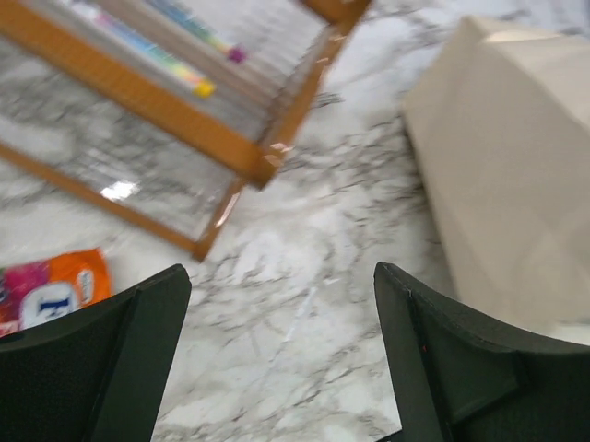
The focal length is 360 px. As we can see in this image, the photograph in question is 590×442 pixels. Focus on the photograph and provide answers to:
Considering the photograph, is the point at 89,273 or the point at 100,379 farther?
the point at 89,273

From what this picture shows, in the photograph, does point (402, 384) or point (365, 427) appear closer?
point (402, 384)

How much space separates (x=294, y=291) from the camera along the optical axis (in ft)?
1.208

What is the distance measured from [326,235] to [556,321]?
0.213 meters

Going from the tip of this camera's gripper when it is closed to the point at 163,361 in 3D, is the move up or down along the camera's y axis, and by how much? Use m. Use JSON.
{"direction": "down", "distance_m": 0.027}

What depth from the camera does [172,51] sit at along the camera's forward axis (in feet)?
0.627

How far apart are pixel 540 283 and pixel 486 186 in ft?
0.313

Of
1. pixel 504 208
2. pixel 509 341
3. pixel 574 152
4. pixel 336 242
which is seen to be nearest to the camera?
pixel 509 341

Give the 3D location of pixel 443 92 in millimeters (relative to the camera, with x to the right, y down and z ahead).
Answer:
(154, -141, 379)

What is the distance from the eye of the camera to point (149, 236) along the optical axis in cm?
32.4

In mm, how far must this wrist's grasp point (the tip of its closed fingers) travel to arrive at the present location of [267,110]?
106

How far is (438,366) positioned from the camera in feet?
0.278

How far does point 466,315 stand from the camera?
0.089 meters

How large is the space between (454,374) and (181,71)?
0.189 metres

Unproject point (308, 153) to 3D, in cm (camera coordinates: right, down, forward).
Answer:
(1.1, -7.9, 39.5)

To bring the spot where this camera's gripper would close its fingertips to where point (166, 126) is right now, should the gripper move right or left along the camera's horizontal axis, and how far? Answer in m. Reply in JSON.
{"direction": "left", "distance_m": 0.062}

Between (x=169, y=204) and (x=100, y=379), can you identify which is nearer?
(x=100, y=379)

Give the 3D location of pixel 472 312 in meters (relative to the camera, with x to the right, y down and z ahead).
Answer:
(0.044, 0.022, 0.090)

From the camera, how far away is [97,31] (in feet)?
0.588

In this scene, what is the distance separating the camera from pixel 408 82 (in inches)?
18.21

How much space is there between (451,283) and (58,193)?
0.426 m

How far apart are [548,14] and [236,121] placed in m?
0.666

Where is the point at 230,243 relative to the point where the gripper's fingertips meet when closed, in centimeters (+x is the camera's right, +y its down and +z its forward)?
(-5.8, -0.1, 20.1)

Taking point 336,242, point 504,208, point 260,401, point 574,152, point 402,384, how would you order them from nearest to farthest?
point 402,384 < point 574,152 < point 504,208 < point 260,401 < point 336,242

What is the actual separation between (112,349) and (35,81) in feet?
1.060

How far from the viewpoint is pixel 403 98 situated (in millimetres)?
451

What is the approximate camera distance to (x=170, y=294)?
12.5cm
